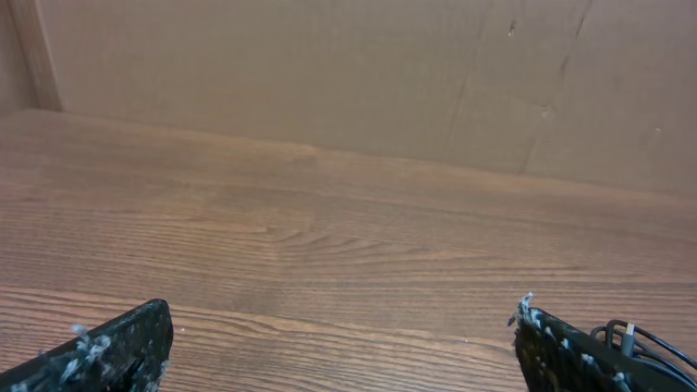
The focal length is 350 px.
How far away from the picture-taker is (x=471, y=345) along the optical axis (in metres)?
0.297

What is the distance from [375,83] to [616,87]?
38.7cm

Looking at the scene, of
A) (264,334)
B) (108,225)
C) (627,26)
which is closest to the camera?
(264,334)

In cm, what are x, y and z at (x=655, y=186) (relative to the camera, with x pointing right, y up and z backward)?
(56.0, 1.8, -64.3)

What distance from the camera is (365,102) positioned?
1.928 feet

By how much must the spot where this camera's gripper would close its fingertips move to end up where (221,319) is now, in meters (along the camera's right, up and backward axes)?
(-0.104, -0.067, -0.194)

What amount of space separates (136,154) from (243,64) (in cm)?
21.2

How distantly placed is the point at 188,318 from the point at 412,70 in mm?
466

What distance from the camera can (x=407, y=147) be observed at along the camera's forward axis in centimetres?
62.4

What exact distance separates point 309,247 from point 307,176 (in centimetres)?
16.2

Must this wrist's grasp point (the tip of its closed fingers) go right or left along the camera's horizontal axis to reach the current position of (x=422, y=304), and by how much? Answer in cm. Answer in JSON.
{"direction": "right", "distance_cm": 6.8}

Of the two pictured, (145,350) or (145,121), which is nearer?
(145,350)

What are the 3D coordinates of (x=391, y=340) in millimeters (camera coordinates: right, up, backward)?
(34, -119, -292)

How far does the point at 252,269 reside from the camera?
0.343 metres

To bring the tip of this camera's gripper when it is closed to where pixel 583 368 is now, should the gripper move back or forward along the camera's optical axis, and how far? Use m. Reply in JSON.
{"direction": "back", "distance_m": 0.025}

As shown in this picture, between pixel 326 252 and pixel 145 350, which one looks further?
pixel 326 252

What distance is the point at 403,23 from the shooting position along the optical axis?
0.527 meters

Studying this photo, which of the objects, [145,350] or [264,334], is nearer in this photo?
[145,350]

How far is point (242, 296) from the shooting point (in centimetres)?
31.2

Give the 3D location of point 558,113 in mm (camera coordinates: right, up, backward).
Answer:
(347, 138, -585)

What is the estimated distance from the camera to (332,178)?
1.723ft

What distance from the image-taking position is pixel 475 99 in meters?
0.580

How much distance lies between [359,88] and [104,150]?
396 mm

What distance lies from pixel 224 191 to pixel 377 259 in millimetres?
220

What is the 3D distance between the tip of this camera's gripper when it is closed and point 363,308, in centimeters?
23.3

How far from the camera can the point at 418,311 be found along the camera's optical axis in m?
0.322

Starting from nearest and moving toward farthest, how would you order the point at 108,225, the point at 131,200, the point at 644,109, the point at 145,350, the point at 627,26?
the point at 145,350 → the point at 108,225 → the point at 131,200 → the point at 627,26 → the point at 644,109
